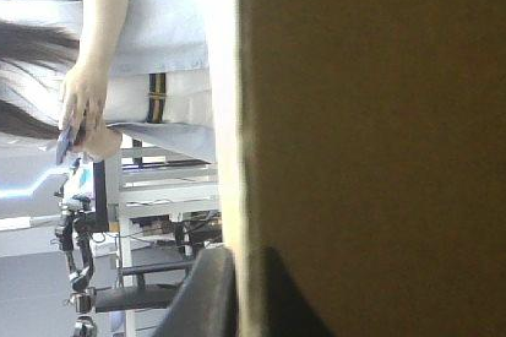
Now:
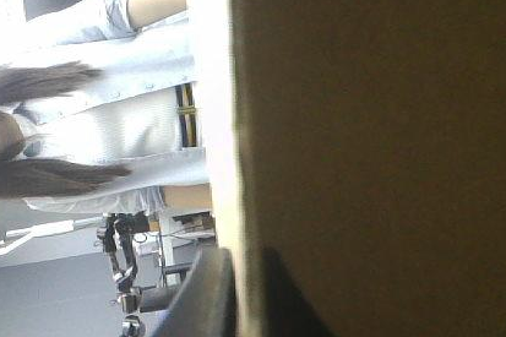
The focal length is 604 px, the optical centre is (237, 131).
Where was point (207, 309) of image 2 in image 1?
on the gripper
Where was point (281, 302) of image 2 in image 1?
on the gripper
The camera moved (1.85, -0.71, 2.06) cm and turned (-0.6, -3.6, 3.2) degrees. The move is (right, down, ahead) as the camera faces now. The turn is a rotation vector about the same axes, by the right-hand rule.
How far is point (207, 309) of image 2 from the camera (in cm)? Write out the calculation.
In image 1: it moves with the camera, so can't triangulate
Estimated depth ≈ 9.1 cm
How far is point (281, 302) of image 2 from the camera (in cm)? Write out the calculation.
In image 1: it moves with the camera, so can't triangulate
Estimated depth ≈ 9.3 cm
